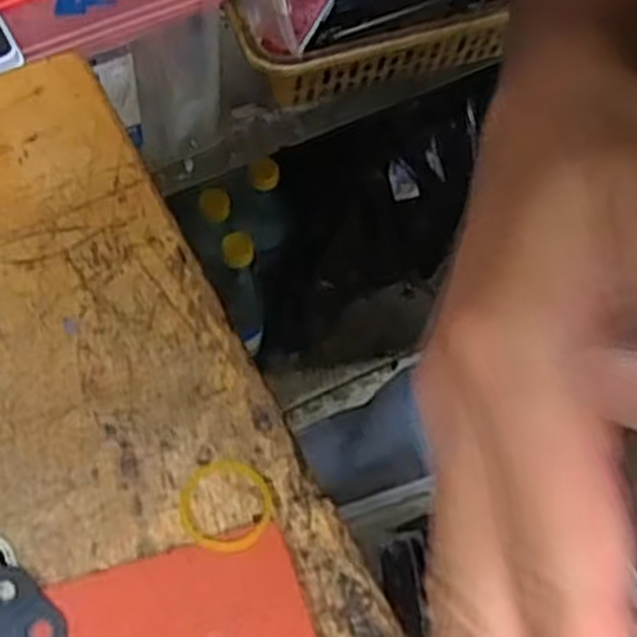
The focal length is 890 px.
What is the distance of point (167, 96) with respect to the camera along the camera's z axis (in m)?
0.506

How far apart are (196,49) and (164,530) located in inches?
12.01

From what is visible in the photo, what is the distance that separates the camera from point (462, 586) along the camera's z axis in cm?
19.3

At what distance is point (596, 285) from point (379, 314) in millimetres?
778

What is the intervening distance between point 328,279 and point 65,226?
586 millimetres

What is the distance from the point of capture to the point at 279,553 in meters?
0.273

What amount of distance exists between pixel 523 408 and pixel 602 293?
26 mm

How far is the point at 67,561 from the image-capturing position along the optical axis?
0.893 ft

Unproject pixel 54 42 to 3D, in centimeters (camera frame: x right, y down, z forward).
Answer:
(-13.1, -13.7, 41.4)

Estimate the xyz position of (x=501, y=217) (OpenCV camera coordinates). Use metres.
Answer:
(0.038, -0.022, 0.195)

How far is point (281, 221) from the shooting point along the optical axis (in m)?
0.924

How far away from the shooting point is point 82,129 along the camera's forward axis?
1.152ft

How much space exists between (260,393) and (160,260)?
0.208 ft

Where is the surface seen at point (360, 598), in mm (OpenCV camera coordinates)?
(10, 77, 274)

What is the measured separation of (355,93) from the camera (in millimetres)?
599

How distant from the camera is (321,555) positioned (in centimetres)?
27.9

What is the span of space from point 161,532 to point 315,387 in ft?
2.153

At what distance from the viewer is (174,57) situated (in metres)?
0.484
